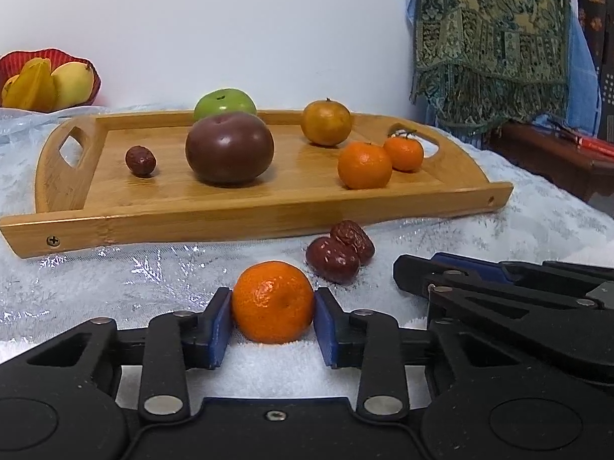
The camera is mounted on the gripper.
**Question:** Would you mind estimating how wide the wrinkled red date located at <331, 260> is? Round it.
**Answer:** 0.02 m.

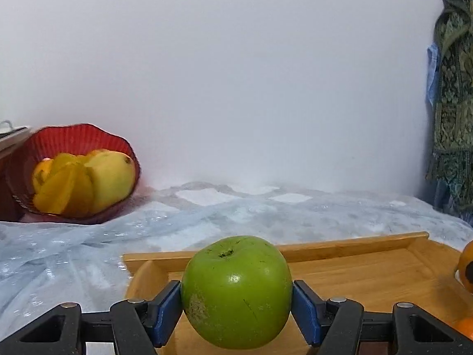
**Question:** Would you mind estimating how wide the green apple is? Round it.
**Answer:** 0.05 m.

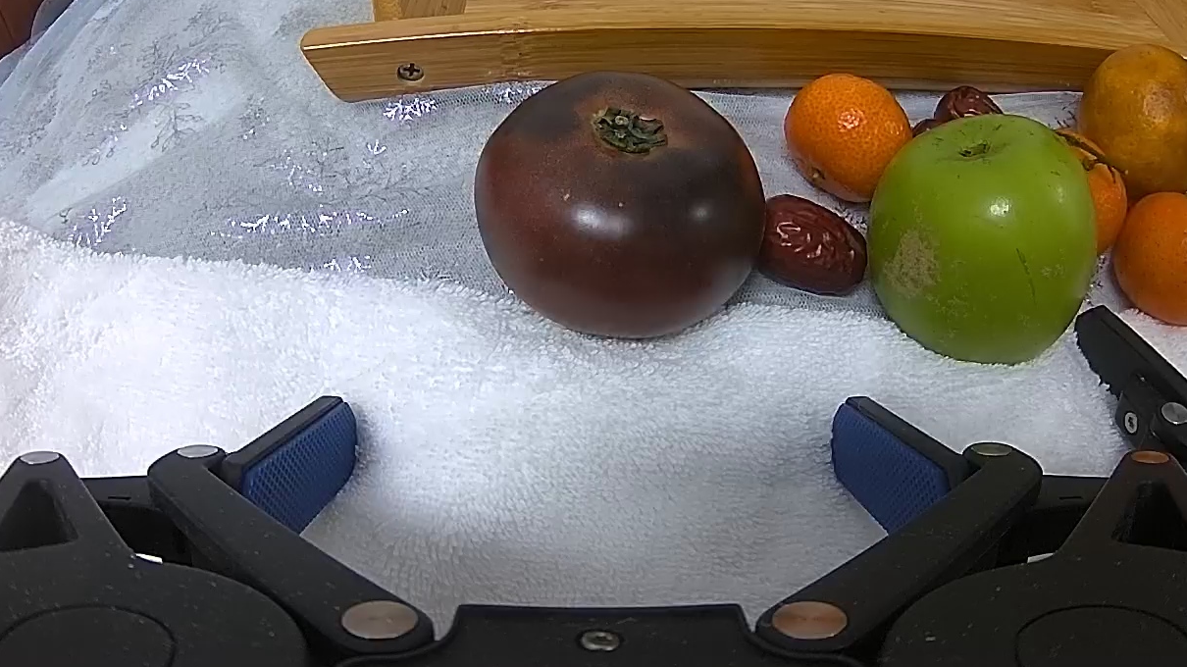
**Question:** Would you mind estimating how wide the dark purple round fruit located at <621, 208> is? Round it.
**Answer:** 0.06 m.

